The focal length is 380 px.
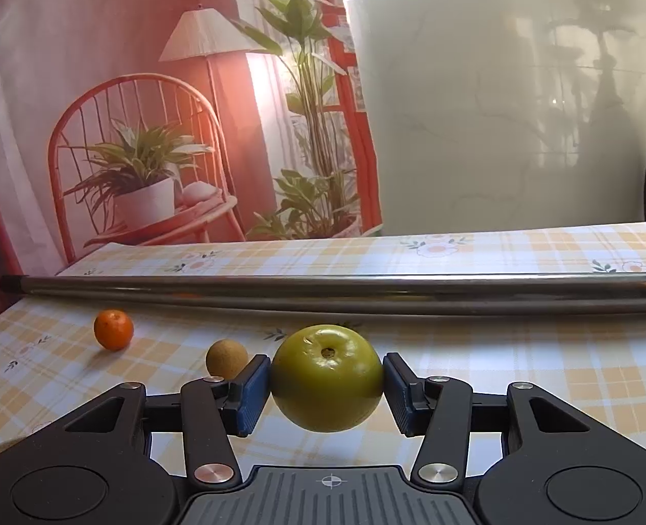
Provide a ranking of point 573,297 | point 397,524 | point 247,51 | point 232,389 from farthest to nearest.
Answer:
point 247,51
point 573,297
point 232,389
point 397,524

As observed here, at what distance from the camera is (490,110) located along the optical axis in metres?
1.112

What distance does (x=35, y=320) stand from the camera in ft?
1.233

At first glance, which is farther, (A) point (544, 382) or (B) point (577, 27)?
(B) point (577, 27)

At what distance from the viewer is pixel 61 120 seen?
59.6cm

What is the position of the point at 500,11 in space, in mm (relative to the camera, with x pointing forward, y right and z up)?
(951, 576, 828)

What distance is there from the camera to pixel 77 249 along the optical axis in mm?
684

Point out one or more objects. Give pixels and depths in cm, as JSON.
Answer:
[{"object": "long metal pole", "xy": [370, 290], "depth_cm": 25.8}, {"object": "green apple", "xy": [327, 377], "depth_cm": 12.2}, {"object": "small brown fruit", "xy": [225, 358], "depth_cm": 22.4}]

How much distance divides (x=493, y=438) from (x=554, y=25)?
1.339 metres

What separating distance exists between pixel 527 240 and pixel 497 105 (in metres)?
0.991

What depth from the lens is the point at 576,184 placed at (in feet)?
3.623

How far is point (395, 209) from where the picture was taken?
1348 mm

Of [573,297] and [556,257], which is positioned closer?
[573,297]

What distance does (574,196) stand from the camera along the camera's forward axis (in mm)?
1124

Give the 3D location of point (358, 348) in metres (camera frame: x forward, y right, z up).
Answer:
(0.130, 0.012, -0.030)

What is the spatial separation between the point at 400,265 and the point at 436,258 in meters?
0.034

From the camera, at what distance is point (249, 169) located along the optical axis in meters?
0.916

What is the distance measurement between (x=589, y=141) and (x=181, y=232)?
4.258 feet
